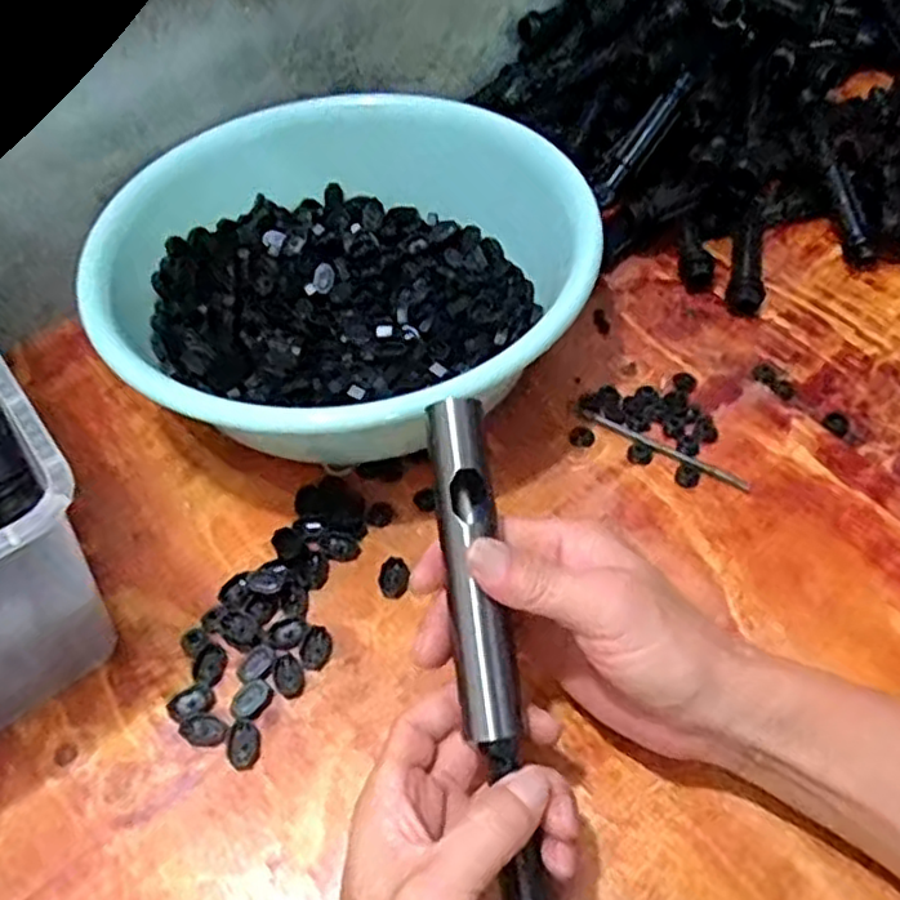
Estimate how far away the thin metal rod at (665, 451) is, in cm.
49.8
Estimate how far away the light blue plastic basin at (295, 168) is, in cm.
53.3
